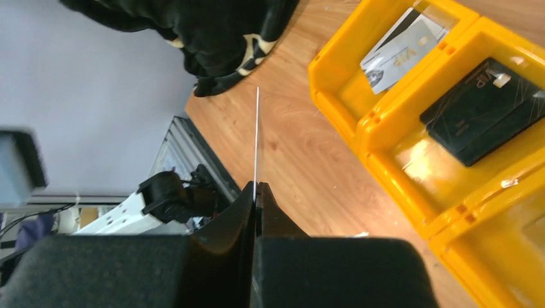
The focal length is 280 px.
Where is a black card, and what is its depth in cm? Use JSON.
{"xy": [485, 109], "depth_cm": 26.8}
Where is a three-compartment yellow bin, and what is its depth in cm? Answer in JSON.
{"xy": [369, 122], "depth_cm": 29.4}
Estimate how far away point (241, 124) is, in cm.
56.9
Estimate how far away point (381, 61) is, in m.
0.351
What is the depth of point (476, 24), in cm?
23.8
